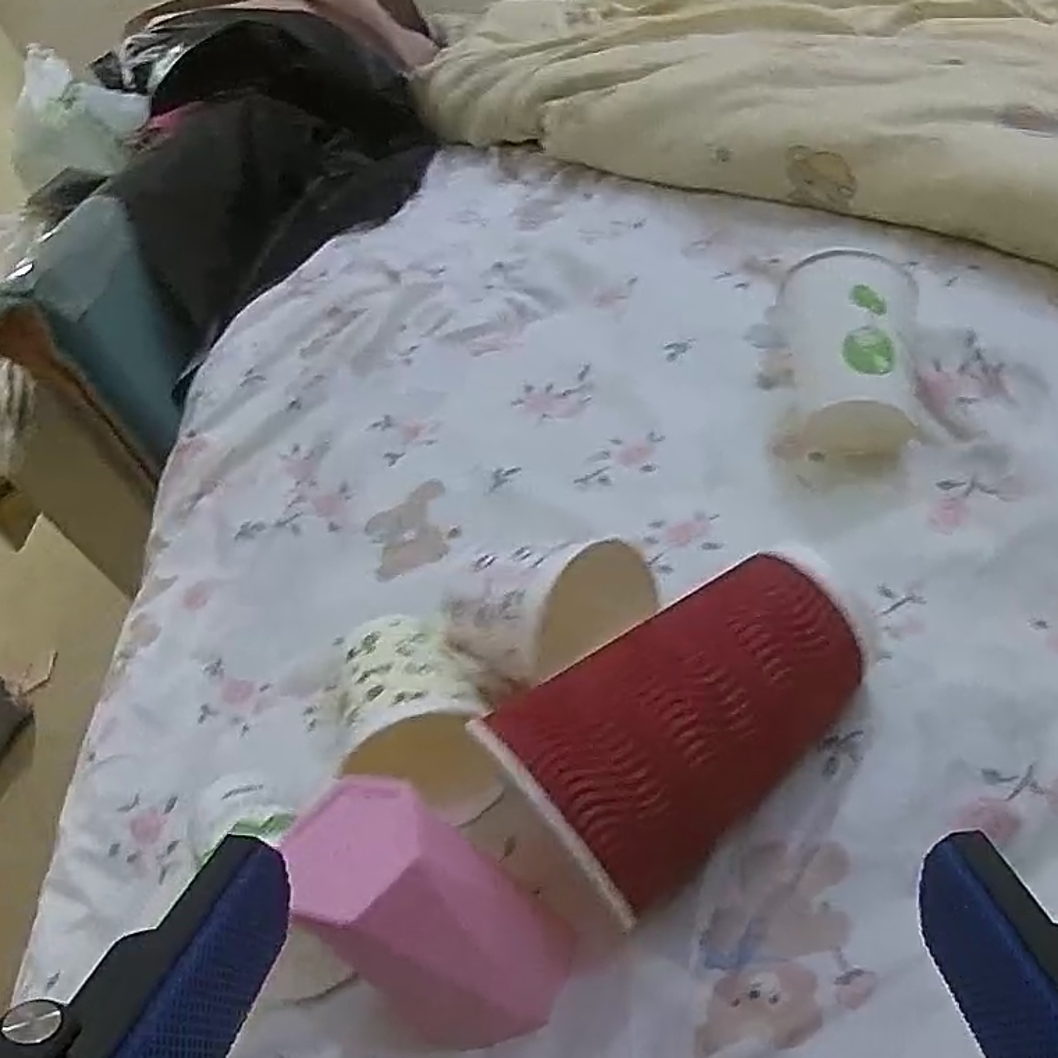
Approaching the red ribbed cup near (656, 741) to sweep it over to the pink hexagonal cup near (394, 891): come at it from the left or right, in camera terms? Right
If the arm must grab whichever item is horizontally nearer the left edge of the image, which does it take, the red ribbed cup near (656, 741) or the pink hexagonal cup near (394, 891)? The pink hexagonal cup
